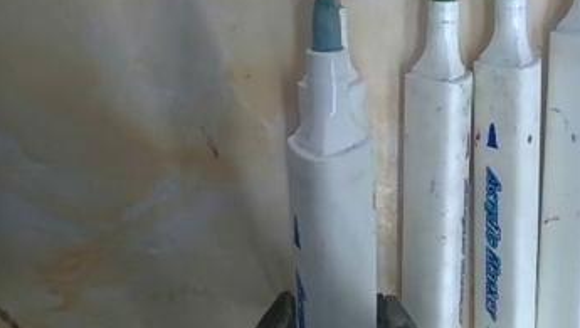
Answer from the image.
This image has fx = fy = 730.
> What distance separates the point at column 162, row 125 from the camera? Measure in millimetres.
140mm from the camera.
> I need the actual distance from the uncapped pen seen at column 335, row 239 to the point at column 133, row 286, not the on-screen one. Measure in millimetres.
~54mm
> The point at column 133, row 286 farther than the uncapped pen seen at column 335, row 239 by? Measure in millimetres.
Estimated 35mm.
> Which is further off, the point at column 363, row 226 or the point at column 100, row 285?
the point at column 100, row 285
